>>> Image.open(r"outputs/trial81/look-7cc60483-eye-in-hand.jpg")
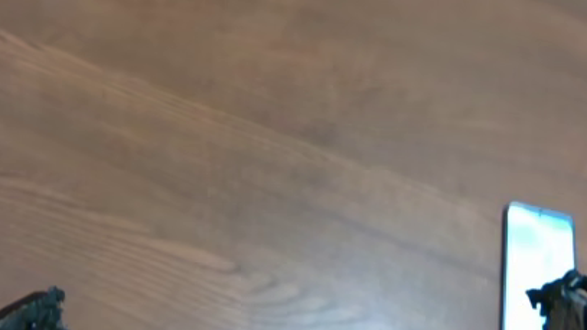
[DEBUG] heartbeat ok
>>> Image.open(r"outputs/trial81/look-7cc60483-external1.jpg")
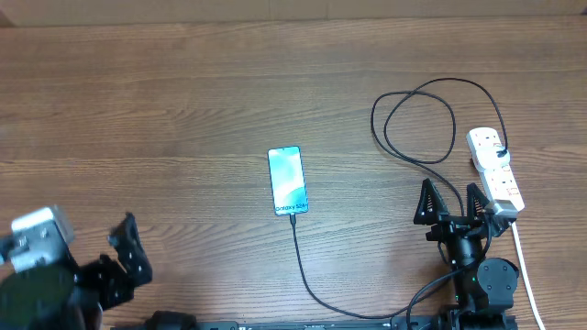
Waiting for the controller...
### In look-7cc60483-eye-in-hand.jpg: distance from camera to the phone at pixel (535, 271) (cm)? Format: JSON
{"estimate_cm": 49.8}

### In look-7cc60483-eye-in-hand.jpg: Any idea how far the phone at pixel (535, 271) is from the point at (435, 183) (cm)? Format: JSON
{"estimate_cm": 13.6}

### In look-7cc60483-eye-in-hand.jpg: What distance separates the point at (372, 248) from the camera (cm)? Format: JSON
{"estimate_cm": 49.5}

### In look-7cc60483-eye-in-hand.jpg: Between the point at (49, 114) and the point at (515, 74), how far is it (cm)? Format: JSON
{"estimate_cm": 58.7}

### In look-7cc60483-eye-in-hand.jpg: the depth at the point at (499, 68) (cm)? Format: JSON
{"estimate_cm": 62.7}

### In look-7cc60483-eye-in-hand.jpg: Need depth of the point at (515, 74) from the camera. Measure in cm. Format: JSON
{"estimate_cm": 62.5}

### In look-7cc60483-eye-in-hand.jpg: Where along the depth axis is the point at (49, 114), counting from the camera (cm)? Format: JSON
{"estimate_cm": 53.0}

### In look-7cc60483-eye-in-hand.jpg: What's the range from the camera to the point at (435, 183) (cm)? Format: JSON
{"estimate_cm": 53.8}

